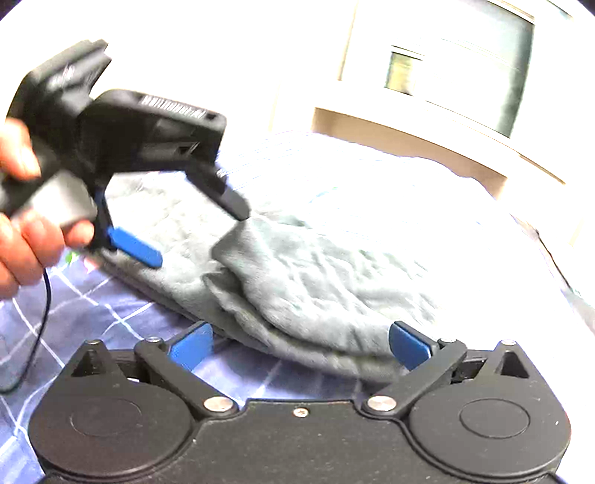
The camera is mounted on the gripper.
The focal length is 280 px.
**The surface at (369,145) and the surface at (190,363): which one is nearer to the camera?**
The surface at (190,363).

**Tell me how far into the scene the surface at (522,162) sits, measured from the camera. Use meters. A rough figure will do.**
1.3 m.

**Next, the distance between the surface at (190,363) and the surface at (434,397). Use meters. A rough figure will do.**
0.1 m.

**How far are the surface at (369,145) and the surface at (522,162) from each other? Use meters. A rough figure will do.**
1.1 m.

